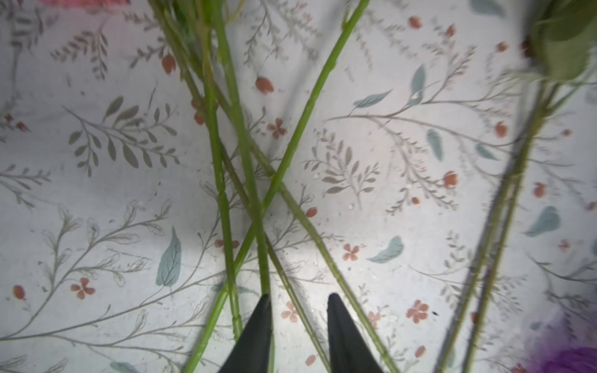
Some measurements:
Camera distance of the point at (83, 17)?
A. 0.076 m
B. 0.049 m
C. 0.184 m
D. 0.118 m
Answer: D. 0.118 m
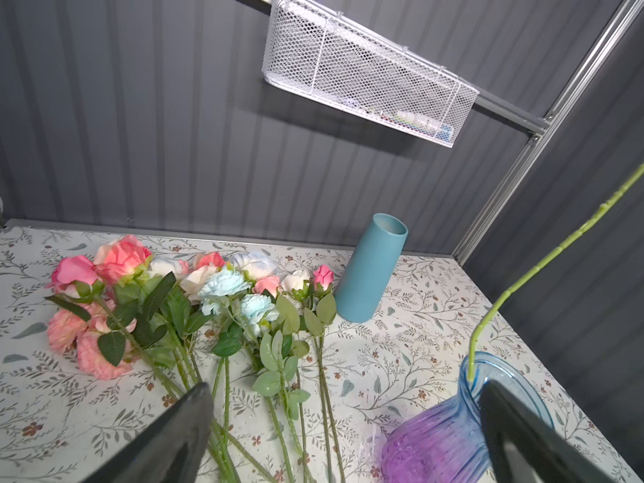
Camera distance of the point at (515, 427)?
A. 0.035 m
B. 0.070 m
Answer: B. 0.070 m
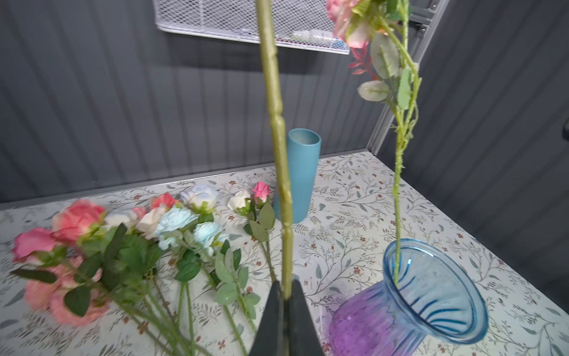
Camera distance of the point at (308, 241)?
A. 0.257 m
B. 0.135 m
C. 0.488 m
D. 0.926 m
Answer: C. 0.488 m
